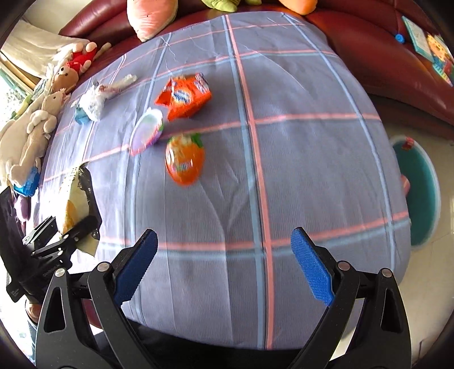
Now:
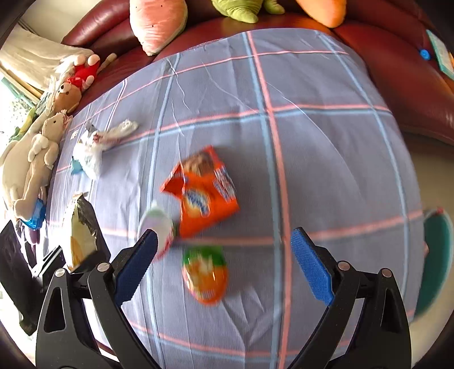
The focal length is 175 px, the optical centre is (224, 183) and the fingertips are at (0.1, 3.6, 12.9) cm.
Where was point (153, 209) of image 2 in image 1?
[147, 114]
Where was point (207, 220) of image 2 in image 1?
[188, 107]
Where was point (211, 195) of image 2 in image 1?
[192, 91]
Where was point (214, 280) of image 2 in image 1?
[192, 155]
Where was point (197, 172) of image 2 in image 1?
[183, 78]
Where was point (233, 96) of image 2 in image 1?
[211, 51]
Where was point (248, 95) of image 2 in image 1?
[222, 50]
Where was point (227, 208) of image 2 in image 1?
[203, 97]
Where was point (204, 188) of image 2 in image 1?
[187, 87]
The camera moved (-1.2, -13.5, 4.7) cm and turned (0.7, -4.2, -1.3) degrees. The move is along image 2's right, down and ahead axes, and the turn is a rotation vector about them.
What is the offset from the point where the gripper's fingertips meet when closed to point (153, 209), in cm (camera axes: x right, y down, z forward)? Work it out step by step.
Match in image 1: (147, 114)
Lens distortion: too large to triangulate
Depth by eye ≈ 19.0 cm
Right of the camera ≈ -8.2 cm
Down from the camera ≈ 3.0 cm
From the fingertips = (right, down, depth) − fingertips = (-8.2, 3.0, 19.0) − (0.1, 3.6, 12.9) = (-8.3, -0.6, 6.1) cm
Between the fingers? no
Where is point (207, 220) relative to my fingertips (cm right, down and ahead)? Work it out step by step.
Match in image 1: (188, 107)
Lens distortion: too large to triangulate
Depth by eye ≈ 16.8 cm
Right of the camera ≈ -1.7 cm
Down from the camera ≈ 3.7 cm
From the fingertips = (right, down, depth) − fingertips = (-1.7, 3.7, 16.8) − (0.1, 3.6, 12.9) = (-1.8, 0.1, 3.9) cm
Between the fingers? no
